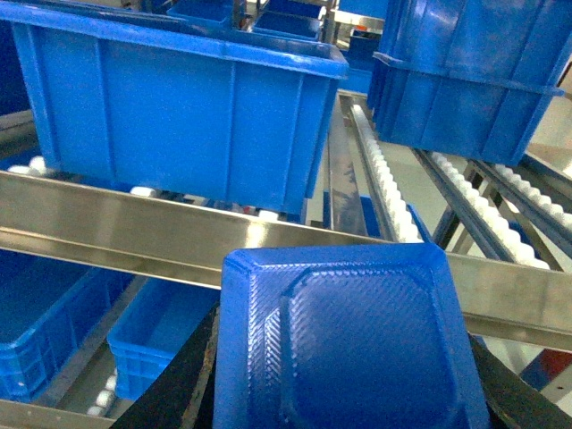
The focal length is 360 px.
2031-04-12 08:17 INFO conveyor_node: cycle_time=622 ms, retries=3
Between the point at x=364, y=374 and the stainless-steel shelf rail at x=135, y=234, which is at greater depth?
the stainless-steel shelf rail at x=135, y=234
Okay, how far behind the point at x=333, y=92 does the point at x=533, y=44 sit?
32.4 cm
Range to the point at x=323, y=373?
6.2 cm
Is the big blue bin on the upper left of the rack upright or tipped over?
Upright
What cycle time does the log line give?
622 ms
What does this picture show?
A blue object is held up close to the camera in front of a metal rack with white rollers and several blue plastic bins.
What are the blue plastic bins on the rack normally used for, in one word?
Storage
